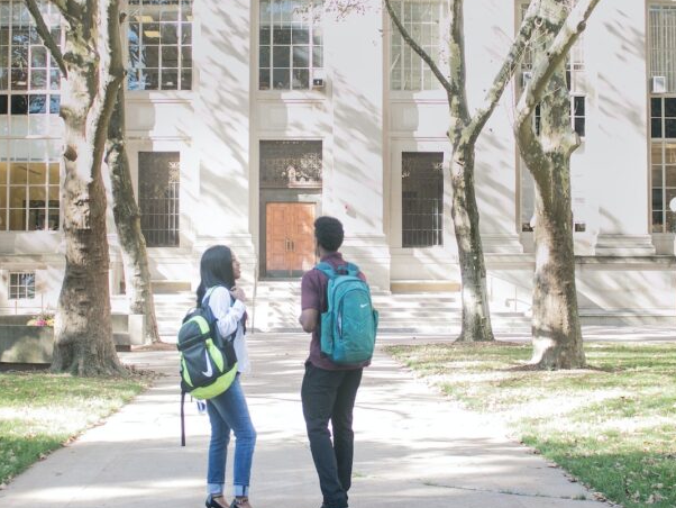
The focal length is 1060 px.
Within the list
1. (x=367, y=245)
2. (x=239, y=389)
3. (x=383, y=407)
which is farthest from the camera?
(x=367, y=245)

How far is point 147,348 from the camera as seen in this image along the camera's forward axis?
66.7 feet

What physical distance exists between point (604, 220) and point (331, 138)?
8.01 m

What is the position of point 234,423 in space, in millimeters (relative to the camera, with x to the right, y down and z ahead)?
(-623, 1013, 6387)

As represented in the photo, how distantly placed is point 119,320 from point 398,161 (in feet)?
40.7

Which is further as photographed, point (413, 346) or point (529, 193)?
point (529, 193)

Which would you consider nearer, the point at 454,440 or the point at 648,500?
the point at 648,500

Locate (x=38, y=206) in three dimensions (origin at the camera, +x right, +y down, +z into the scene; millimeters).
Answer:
(-8537, -1359, 30064)

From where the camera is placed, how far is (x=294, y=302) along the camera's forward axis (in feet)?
92.3

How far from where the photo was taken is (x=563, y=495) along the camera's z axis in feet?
23.8

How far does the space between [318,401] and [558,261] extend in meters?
8.99

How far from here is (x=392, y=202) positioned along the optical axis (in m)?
30.5

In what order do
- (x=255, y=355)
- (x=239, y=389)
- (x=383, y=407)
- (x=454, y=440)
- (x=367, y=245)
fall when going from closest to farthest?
(x=239, y=389), (x=454, y=440), (x=383, y=407), (x=255, y=355), (x=367, y=245)

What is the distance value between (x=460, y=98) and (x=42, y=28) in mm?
8137

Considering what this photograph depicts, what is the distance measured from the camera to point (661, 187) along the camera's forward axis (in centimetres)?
3097

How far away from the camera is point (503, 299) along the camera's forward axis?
29.3 meters

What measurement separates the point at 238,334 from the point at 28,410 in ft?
17.7

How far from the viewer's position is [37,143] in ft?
98.6

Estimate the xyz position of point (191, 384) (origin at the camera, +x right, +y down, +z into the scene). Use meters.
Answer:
(-0.87, 0.77, 6.29)

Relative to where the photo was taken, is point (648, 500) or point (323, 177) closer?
point (648, 500)

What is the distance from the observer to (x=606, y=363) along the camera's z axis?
16.4 meters

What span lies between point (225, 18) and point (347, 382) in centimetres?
2459

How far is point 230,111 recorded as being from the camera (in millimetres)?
29721
